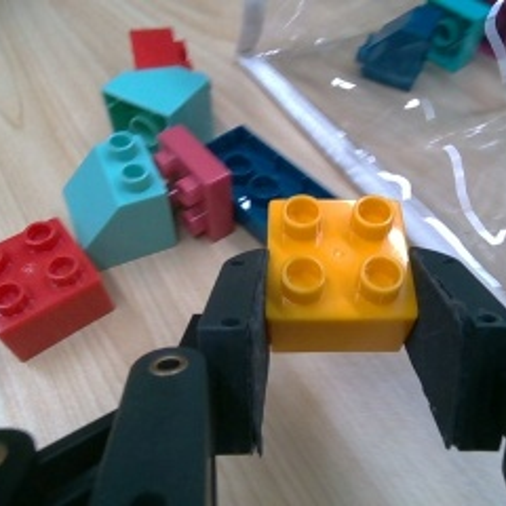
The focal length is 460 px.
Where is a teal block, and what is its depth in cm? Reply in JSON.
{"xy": [117, 205], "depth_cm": 14.5}
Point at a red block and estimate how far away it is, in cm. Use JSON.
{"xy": [34, 287], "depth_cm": 13.5}
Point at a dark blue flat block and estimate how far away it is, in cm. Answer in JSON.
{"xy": [264, 178], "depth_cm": 18.0}
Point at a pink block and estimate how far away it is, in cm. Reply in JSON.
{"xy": [197, 190], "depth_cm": 15.4}
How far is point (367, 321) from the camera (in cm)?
9.3
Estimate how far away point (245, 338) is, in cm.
7.1
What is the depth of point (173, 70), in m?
0.185
